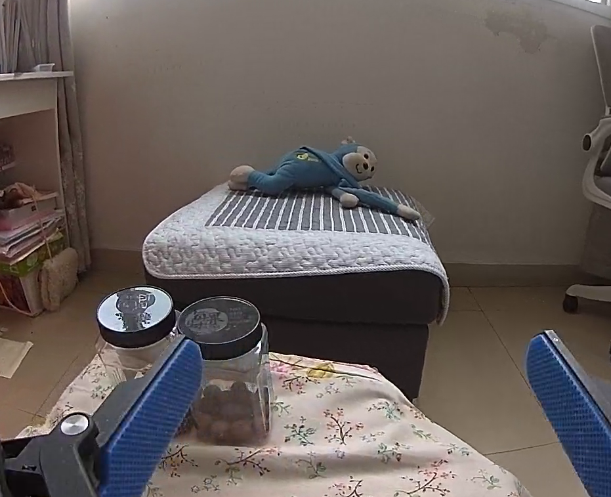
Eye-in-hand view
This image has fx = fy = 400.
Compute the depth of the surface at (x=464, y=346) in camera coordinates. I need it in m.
1.038 meters
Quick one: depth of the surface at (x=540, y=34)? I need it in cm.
102.6 centimeters
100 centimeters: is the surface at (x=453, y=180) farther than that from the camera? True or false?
true
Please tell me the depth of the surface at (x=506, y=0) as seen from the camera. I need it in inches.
39.4 inches
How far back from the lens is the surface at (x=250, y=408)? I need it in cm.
42.9 centimeters
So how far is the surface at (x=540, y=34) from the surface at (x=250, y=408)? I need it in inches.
52.8 inches
